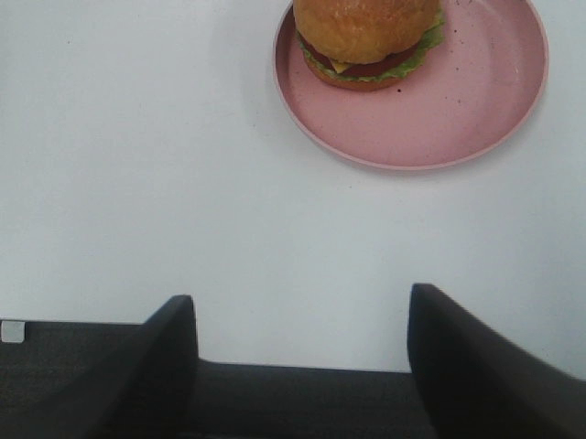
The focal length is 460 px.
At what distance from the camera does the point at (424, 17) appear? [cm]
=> 31.4 cm
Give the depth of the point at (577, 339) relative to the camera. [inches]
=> 12.3 in
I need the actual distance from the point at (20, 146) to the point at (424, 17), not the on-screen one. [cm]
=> 34.6 cm
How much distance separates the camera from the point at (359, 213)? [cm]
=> 35.4 cm
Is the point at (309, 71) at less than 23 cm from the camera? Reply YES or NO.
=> NO
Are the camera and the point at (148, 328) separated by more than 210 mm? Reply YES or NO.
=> NO
